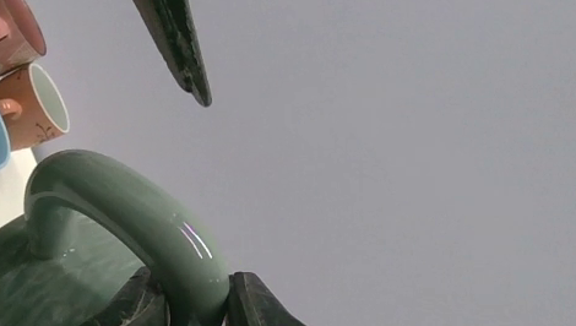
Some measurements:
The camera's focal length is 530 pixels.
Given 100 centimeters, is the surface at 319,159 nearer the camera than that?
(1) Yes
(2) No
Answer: 1
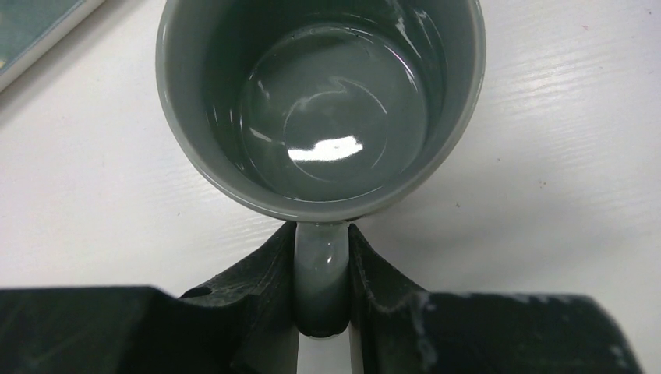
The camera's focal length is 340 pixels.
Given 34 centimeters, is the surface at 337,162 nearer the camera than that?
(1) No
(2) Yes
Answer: 2
